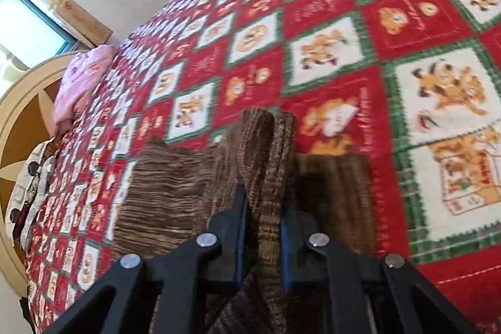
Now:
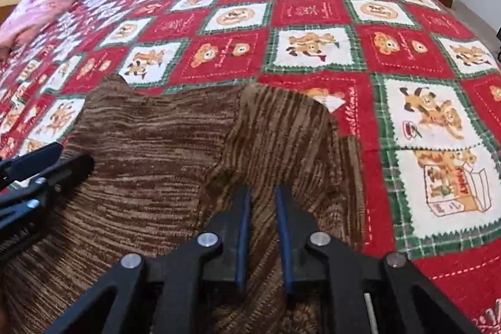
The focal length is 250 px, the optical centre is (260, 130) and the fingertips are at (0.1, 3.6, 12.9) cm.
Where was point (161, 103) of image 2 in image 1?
[194, 164]
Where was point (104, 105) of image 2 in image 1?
[151, 169]
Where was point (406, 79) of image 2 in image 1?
[419, 58]
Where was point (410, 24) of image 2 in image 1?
out of view
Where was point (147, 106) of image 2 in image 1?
[185, 168]
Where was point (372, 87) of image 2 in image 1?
[383, 80]
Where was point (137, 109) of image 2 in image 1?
[178, 172]
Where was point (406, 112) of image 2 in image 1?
[420, 100]
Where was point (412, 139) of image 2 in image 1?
[427, 131]
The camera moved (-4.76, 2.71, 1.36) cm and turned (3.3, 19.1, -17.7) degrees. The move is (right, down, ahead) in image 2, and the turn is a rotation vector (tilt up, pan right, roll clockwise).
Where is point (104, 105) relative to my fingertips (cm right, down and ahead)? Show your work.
Match in image 1: (151, 169)
Lens distortion: too large to triangulate
Depth by eye: about 14.7 cm
Right of the camera: about -10.7 cm
Down from the camera: about -1.7 cm
Offset = (right, down, depth) - fingertips = (-10.7, -1.7, 14.7) - (0.1, 3.6, 12.9) = (-10.8, -5.3, 1.8) cm
Between the fingers? no
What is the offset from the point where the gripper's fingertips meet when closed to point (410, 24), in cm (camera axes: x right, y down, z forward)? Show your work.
Match in image 1: out of view, so can't triangulate
Depth by eye: about 24.0 cm
Right of the camera: about 18.0 cm
Down from the camera: about -12.6 cm
Offset = (right, down, depth) - fingertips = (18.0, -12.6, 24.0) - (0.1, 3.6, 12.9) = (17.9, -16.2, 11.1) cm
Between the fingers? no
